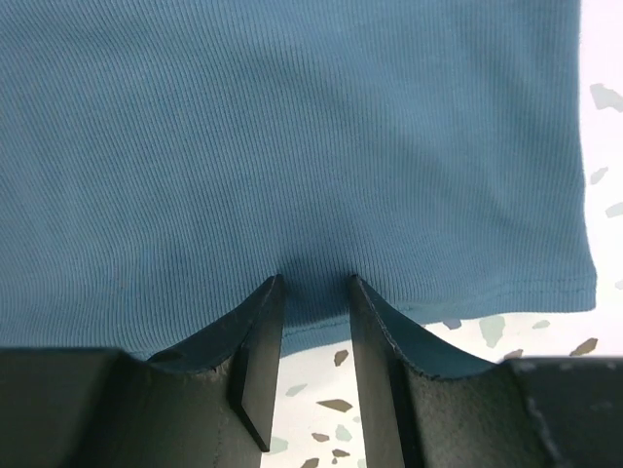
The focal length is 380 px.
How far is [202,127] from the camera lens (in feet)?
0.447

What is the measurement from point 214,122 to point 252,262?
0.181 ft

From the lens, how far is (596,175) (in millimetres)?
158

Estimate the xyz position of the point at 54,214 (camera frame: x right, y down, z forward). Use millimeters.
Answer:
(-101, -10, 144)

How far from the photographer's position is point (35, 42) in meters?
0.121

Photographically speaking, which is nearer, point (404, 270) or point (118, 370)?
point (118, 370)

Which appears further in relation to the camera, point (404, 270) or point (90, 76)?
point (404, 270)

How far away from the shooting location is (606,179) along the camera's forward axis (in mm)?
159

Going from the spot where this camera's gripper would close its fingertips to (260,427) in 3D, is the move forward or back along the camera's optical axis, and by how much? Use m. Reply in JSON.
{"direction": "back", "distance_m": 0.058}

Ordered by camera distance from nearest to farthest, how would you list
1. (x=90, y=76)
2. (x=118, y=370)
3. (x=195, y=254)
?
(x=118, y=370)
(x=90, y=76)
(x=195, y=254)

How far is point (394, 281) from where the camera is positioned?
0.157 m

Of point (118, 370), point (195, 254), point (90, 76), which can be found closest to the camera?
point (118, 370)

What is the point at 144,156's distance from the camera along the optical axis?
138 millimetres

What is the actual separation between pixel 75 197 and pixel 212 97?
0.211 feet

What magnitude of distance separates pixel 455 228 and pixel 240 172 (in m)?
0.090

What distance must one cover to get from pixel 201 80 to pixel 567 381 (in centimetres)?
13.4

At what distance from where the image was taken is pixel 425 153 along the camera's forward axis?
0.478ft

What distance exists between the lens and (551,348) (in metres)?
0.194

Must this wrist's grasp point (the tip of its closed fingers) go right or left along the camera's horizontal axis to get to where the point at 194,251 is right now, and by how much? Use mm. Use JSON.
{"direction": "left", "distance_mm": 48}

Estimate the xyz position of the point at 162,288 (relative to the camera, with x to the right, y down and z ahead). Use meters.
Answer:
(-0.063, 0.019, 0.153)

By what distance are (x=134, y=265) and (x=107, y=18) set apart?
0.284 ft

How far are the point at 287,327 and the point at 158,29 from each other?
121 millimetres

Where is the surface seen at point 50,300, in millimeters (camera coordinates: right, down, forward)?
(-110, 25, 154)

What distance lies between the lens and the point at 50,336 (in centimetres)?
15.8

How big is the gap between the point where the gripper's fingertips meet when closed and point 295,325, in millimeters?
27

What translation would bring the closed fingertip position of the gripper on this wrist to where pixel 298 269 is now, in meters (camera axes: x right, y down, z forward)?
(-0.007, -0.006, 0.007)
